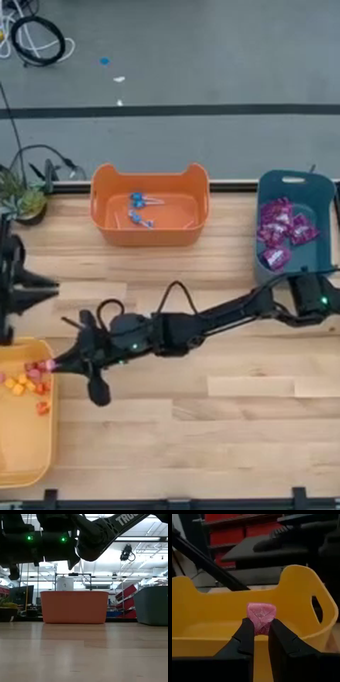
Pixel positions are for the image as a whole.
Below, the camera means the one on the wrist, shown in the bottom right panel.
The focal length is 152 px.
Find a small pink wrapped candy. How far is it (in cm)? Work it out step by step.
Pixel: (261, 616)
Opposite edges: (261, 602), (261, 634)
Apparent size = 634 - 602 = 32 px
Actual size: about 2.1 cm
Depth = focal length * actual size / apparent size = 152 * 2.1 / 32 = 10.0 cm
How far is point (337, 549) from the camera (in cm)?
23.7
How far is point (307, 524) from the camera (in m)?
0.539
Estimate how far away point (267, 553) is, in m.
0.588
